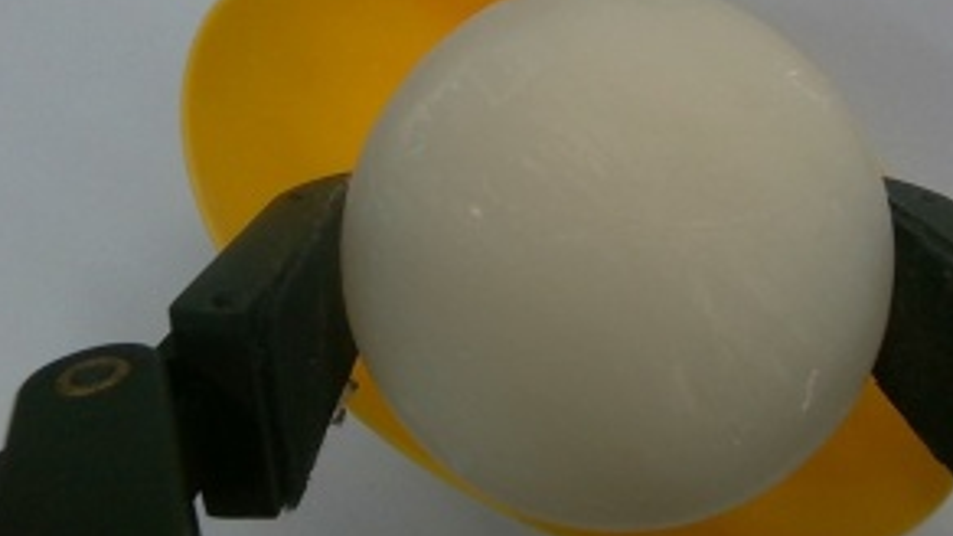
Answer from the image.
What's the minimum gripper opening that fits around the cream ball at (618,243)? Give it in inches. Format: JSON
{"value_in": 2.5}

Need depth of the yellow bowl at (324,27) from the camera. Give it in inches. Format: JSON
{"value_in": 4.8}

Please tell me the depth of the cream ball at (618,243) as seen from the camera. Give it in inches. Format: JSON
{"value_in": 2.9}

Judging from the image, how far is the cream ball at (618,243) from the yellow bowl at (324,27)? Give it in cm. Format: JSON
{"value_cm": 7.5}

